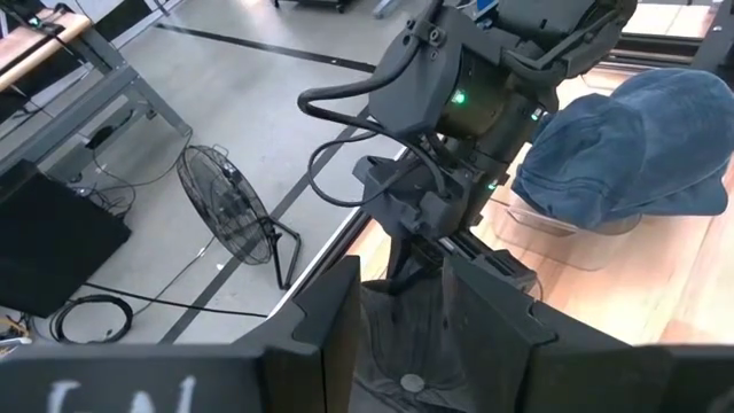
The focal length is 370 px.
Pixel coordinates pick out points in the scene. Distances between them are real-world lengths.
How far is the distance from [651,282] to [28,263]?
7.664 feet

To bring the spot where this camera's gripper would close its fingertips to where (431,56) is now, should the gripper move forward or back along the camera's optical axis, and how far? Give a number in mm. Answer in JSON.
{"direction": "forward", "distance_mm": 102}

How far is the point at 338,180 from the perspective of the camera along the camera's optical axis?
1841 millimetres

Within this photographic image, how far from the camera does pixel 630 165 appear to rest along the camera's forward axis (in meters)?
0.365

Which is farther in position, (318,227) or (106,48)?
(106,48)

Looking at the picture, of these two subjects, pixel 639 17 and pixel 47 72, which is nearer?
pixel 639 17

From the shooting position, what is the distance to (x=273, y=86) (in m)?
2.587

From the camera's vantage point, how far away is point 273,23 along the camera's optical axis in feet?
10.437

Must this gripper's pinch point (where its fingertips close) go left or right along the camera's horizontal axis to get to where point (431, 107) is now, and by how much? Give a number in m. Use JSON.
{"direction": "right", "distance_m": 0.026}

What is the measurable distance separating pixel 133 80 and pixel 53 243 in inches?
42.51

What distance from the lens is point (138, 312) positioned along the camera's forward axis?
5.680 ft

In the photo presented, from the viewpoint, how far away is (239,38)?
10.577 feet

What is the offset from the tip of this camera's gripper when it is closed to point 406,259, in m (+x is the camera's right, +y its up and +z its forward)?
(0.023, -0.026, 0.224)

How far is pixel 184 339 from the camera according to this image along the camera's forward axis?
5.141ft

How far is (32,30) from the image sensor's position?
206.0cm

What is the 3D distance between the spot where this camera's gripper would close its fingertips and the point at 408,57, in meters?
0.157

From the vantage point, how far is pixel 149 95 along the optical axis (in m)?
2.388

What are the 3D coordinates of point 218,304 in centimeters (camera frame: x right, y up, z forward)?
(-66.0, -41.2, 161.0)

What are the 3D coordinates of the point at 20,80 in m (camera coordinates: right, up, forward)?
(-1.968, 0.726, 2.071)

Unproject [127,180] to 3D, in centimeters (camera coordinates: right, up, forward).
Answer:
(-156.0, 18.8, 237.3)

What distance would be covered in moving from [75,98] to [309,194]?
5.253ft

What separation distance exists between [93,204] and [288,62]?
1568 millimetres

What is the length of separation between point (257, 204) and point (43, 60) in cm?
159.8

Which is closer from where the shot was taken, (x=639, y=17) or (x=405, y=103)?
(x=405, y=103)

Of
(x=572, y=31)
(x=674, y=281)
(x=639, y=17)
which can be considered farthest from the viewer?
(x=639, y=17)

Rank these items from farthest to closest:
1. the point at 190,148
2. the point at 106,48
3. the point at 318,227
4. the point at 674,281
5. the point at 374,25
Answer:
the point at 374,25
the point at 106,48
the point at 318,227
the point at 190,148
the point at 674,281

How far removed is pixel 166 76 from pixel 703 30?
11.825 ft
